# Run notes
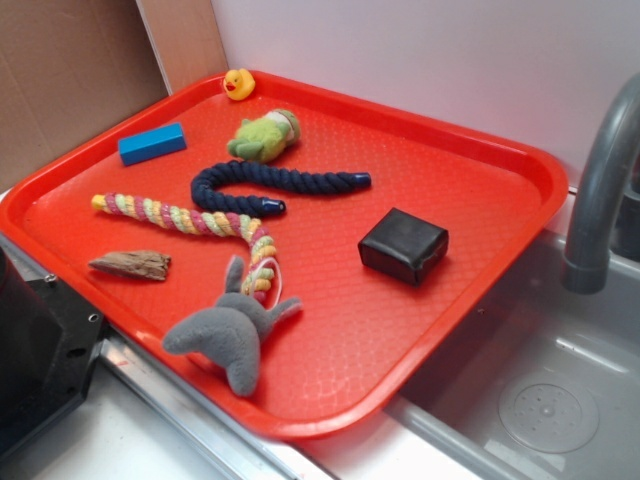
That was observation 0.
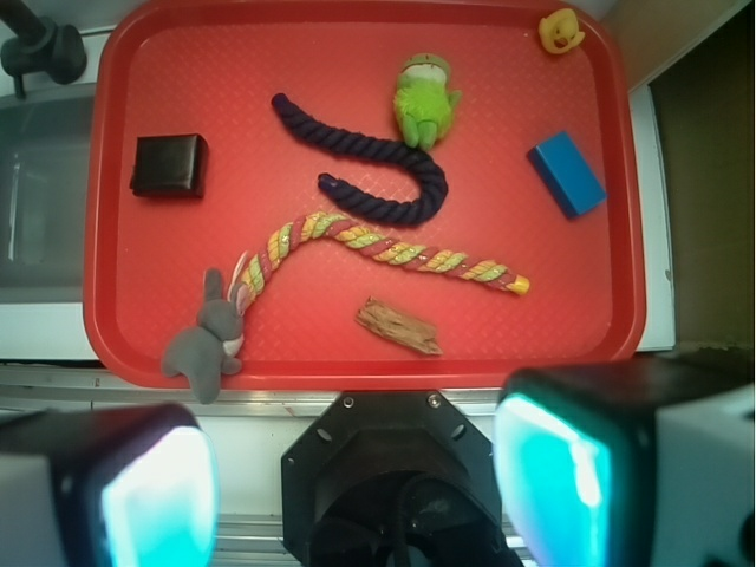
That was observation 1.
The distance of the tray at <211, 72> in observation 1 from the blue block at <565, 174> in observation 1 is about 276 mm.
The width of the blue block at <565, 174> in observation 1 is 33 mm.
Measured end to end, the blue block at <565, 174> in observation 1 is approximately 60 mm.
